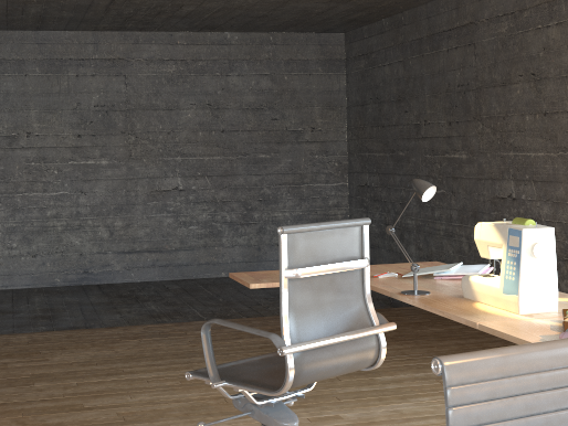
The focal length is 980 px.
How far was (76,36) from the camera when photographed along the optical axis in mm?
9810

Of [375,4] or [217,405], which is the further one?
[375,4]

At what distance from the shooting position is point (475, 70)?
769 cm

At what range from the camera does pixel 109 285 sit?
9920mm

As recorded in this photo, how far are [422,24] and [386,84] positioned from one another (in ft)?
3.31

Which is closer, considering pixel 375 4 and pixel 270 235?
pixel 375 4

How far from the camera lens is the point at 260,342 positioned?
644 centimetres

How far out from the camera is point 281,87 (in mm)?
10429

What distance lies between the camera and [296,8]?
8.60m

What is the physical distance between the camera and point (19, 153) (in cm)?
973

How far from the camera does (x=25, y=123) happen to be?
973 cm

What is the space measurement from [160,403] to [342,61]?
6344 millimetres

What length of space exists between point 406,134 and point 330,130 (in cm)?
166

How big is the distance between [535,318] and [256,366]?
107 cm

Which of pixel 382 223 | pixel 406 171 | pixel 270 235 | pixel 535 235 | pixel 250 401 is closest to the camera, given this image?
pixel 535 235

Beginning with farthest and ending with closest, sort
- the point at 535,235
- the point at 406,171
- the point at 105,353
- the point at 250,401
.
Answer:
the point at 406,171 → the point at 105,353 → the point at 250,401 → the point at 535,235

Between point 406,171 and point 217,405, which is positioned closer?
point 217,405

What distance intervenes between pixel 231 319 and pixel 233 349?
1.09 meters

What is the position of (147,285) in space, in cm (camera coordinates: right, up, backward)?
(-137, -72, -986)

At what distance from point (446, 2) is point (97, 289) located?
434 cm

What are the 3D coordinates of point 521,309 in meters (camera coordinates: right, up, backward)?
(0.72, -0.29, -3.03)

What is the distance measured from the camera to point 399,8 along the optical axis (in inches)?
345

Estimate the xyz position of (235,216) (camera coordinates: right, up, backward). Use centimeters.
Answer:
(-51, -4, -1038)
